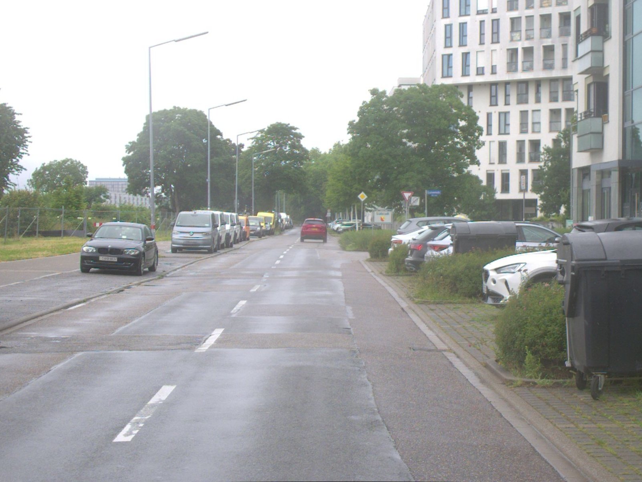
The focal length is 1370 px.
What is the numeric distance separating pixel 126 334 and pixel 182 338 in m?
1.11

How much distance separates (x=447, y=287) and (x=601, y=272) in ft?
46.9

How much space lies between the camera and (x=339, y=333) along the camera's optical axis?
64.7 feet

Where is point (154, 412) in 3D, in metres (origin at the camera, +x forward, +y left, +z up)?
(11.55, 1.39, -1.42)

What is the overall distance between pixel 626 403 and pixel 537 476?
12.1 feet

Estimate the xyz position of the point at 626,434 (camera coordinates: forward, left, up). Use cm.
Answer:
(1077, -240, -150)

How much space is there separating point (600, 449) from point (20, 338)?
10886mm

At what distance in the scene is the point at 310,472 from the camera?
8.65m

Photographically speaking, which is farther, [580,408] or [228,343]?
[228,343]

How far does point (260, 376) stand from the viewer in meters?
14.1

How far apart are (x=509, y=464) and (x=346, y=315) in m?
14.0

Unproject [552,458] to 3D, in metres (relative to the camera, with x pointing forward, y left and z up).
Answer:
(9.92, -1.67, -1.56)

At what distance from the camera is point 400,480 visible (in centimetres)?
842

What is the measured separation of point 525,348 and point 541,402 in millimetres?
1116

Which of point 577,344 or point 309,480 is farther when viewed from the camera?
point 577,344

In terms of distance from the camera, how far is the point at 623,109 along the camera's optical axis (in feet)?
150

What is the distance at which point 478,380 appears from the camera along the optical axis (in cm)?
1490

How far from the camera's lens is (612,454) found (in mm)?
9761

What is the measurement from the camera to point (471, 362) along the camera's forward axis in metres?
16.7

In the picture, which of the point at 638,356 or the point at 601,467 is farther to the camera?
the point at 638,356

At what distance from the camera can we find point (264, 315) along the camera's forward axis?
2307 cm

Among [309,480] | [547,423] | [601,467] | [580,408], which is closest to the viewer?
[309,480]

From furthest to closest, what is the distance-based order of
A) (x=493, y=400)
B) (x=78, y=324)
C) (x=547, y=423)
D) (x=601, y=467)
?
(x=78, y=324), (x=493, y=400), (x=547, y=423), (x=601, y=467)
